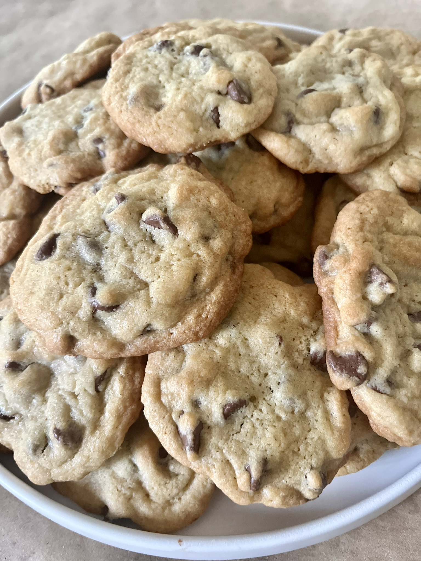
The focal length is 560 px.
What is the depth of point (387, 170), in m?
0.220
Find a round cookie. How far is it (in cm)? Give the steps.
Pixel: (253, 398)
Edge pixels: (250, 265), (258, 502)
Size in pixels = √((258 − 250)² + (502 − 265)²) = 237 px
Actual size ≈ 8.0 cm
Distance = focal length × actual size / size in pixels = 560 × 8.0 / 237 = 18.9 cm
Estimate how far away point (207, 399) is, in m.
0.186
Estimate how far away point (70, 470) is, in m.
0.195
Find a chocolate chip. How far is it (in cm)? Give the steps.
Pixel: (348, 365)
Edge pixels: (326, 358), (367, 371)
Size in pixels = √((367 − 326)² + (371 − 358)²) = 43 px
Actual size ≈ 1.4 cm
Distance = focal length × actual size / size in pixels = 560 × 1.4 / 43 = 18.2 cm
